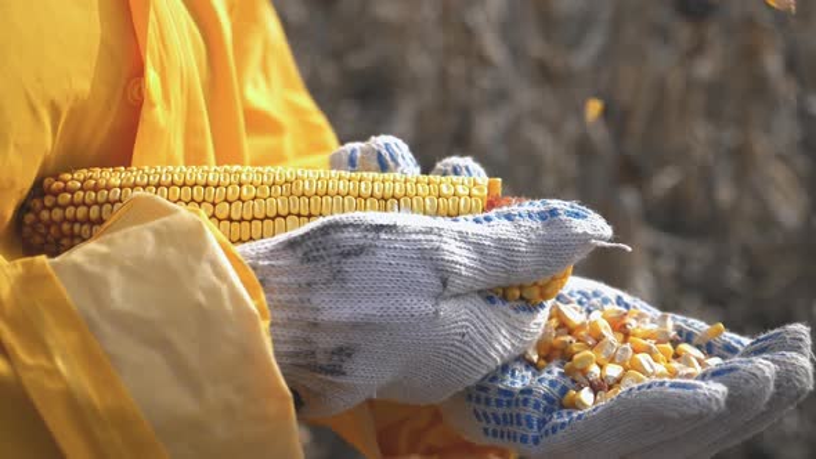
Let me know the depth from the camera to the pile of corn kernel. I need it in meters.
0.706 meters.
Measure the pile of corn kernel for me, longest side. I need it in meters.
0.093 meters.
